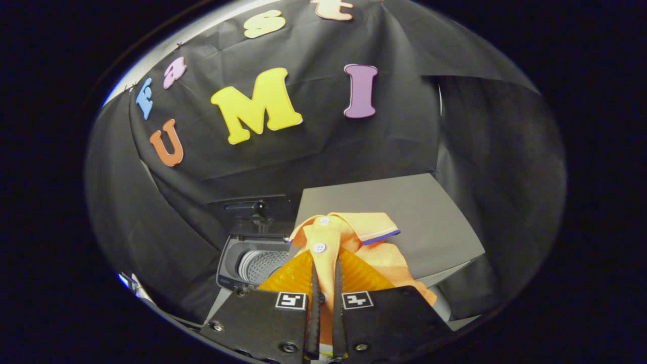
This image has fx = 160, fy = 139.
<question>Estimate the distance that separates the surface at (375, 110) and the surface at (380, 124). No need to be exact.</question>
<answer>3 in</answer>
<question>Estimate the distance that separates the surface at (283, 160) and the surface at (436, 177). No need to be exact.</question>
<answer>30 in</answer>
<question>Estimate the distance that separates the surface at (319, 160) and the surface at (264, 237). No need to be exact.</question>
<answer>18 in</answer>
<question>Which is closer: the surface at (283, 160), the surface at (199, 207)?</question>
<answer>the surface at (283, 160)</answer>
